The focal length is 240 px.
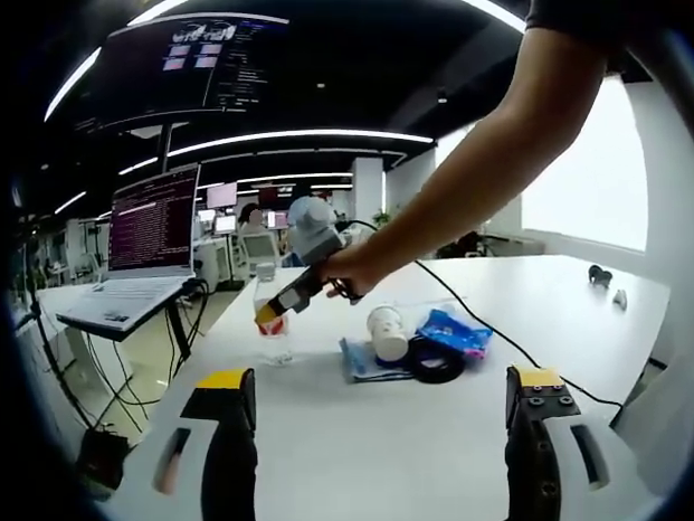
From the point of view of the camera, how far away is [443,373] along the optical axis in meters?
0.321

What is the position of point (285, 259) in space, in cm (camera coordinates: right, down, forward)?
(-73.9, -1.0, 277.7)

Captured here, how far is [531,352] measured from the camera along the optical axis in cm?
33.3

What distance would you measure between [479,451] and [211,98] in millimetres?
817

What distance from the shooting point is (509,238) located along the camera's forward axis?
2.327 m

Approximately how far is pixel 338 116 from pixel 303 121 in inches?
24.78

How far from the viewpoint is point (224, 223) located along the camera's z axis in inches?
129.03

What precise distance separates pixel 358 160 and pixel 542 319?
5991 mm

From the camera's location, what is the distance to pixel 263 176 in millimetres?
5661

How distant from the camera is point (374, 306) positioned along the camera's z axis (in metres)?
0.645

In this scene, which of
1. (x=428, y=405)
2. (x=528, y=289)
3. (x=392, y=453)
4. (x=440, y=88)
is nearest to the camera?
(x=392, y=453)

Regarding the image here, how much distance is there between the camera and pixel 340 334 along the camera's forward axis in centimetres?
49.3

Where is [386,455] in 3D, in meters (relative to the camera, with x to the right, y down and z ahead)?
(0.037, 0.215, 0.193)

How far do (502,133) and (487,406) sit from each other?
1.142 feet

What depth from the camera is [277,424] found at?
245 mm

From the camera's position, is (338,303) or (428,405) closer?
(428,405)

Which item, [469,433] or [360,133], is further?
[360,133]

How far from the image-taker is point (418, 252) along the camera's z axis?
0.295 meters

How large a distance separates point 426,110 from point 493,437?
410.6 centimetres

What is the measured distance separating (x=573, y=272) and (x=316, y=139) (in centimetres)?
519.2

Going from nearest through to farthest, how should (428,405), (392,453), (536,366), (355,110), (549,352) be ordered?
(392,453), (428,405), (536,366), (549,352), (355,110)

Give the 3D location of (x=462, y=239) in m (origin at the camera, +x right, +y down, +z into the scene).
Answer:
(1.401, -0.266, 2.648)

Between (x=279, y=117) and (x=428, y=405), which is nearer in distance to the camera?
(x=428, y=405)
